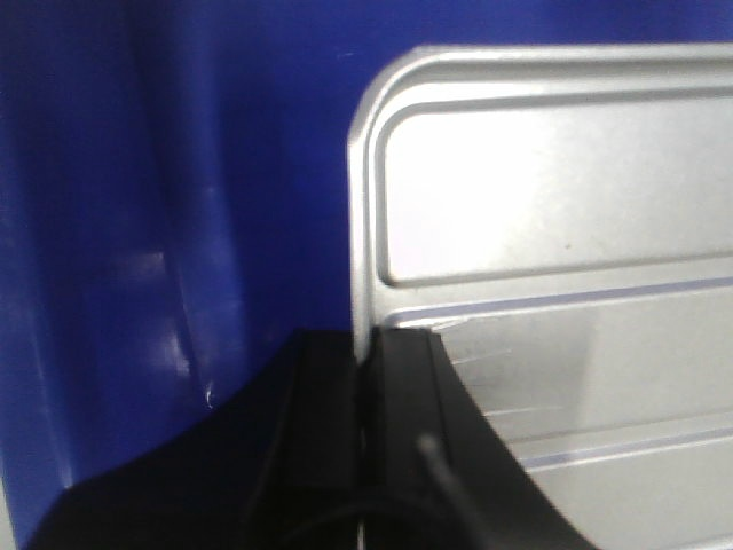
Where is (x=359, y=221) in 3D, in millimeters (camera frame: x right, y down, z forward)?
(1, -6, 112)

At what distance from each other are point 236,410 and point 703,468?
13.5cm

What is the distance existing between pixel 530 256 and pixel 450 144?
35 mm

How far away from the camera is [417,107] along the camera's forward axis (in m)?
0.112

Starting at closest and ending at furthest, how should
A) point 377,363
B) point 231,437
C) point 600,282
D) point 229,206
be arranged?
1. point 231,437
2. point 377,363
3. point 600,282
4. point 229,206

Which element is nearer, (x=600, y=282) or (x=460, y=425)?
(x=460, y=425)

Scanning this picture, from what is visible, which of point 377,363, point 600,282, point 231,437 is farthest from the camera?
point 600,282

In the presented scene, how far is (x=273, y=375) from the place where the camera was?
94 millimetres

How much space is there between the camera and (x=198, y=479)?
0.061 meters

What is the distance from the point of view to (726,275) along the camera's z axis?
0.142 meters

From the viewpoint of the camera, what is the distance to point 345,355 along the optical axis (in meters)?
0.103

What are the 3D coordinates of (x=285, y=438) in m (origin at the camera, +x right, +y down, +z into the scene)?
(-0.009, 0.026, 0.077)

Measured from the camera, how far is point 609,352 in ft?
0.468

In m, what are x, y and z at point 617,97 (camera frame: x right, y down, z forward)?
(0.057, -0.033, 0.122)

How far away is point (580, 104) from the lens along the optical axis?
0.120 m

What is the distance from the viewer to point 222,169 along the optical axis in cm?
27.1

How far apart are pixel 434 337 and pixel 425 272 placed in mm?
18

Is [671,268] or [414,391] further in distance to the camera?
[671,268]

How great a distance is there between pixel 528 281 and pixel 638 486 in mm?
67

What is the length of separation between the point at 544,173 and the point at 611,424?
0.069 meters

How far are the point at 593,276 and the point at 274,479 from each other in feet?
0.318

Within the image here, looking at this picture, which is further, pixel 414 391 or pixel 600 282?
pixel 600 282

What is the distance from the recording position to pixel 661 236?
13.5 centimetres
